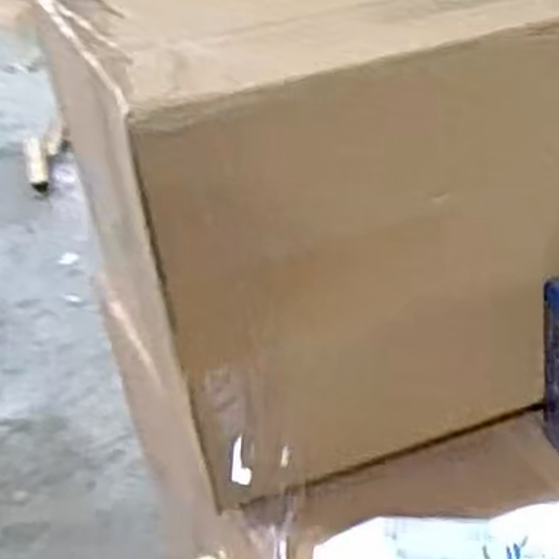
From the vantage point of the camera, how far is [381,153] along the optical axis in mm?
487

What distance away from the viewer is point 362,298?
509 millimetres

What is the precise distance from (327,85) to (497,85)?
3.50 inches

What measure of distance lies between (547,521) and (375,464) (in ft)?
0.313

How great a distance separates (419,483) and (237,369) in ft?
0.422

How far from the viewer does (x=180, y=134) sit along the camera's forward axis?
445 millimetres

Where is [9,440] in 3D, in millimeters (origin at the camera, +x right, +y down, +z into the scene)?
(-708, 428, 2735)

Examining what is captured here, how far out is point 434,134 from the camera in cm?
49.5

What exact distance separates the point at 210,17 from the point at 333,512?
0.274 meters

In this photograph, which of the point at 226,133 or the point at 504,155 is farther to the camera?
the point at 504,155

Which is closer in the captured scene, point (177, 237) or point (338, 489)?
point (177, 237)

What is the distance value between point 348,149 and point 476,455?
0.196 meters

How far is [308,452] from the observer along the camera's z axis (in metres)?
0.517

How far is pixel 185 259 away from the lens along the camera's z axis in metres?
0.471

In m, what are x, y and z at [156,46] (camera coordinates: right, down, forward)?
(-0.059, -0.113, 0.505)

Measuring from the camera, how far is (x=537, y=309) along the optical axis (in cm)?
54.8

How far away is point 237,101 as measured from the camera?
45.0 centimetres

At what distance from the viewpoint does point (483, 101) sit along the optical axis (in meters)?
0.495

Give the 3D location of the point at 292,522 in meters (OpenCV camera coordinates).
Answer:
(0.007, 0.125, 0.516)

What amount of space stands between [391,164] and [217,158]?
8.9cm
